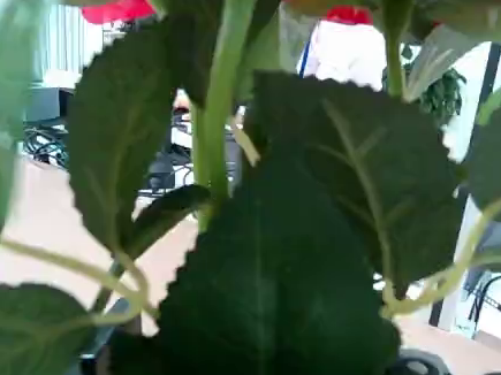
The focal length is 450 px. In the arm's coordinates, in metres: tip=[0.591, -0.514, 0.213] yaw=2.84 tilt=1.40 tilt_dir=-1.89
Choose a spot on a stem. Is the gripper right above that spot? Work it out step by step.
Stem: at (399, 2)
Where the gripper would land: (250, 312)
Offset right in the picture ≈ 0.033 m
Offset up in the picture ≈ -0.003 m
Picture right, in the arm's axes = (cos(yaw), sin(yaw)) = (cos(2.84), sin(2.84)) = (-0.955, 0.297)
Picture up, in the arm's axes = (-sin(yaw), cos(yaw)) = (-0.297, -0.955)
Move = offset right × picture right + offset up × picture up = 0.033 × (-0.955, 0.297) + (-0.003) × (-0.297, -0.955) = (-0.031, 0.013) m
Goal = tip + move = (0.591, -0.514) + (-0.031, 0.013) = (0.560, -0.501) m
Length of the move = √((-0.031)² + 0.013²) = 0.034 m
Lined up (within 0.02 m)? 0.034 ≥ 0.02, so no
